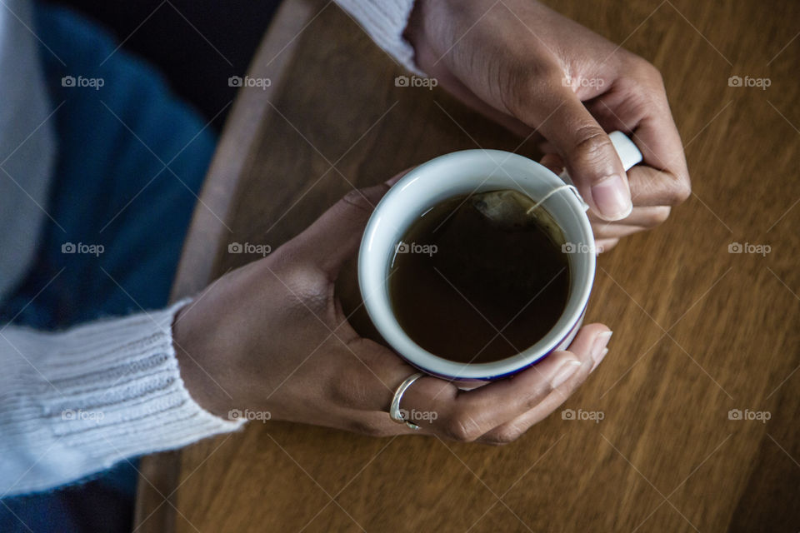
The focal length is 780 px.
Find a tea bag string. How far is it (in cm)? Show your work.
Position in the image: (552, 193)
Edge pixels: (525, 211), (577, 188)
Apparent span = √((577 − 525)² + (211 − 188)²) = 57 px
Actual span ≈ 2.1 cm
Distance = focal length × actual span ÷ apparent span = 780 × 2.1 ÷ 57 = 28.7 cm
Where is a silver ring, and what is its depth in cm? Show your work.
Position in the image: (399, 396)
Edge pixels: (398, 423), (412, 374)
Apparent span = √((412 − 398)² + (423 − 374)²) = 51 px
Actual span ≈ 2.1 cm
Distance = focal length × actual span ÷ apparent span = 780 × 2.1 ÷ 51 = 32.1 cm
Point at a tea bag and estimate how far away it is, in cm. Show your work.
Position in the image: (517, 211)
Edge pixels: (470, 198), (562, 232)
Apparent span = √((562 − 470)² + (232 − 198)²) = 98 px
Actual span ≈ 3.9 cm
Distance = focal length × actual span ÷ apparent span = 780 × 3.9 ÷ 98 = 31.0 cm
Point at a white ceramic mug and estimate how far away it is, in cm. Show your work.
Position in the image: (476, 181)
Edge pixels: (366, 301), (641, 159)
Apparent span = √((641 − 366)² + (301 − 159)²) = 309 px
Actual span ≈ 11.4 cm
Distance = focal length × actual span ÷ apparent span = 780 × 11.4 ÷ 309 = 28.8 cm
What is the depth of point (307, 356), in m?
0.341
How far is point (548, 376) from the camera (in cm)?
29.0
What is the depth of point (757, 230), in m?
0.348
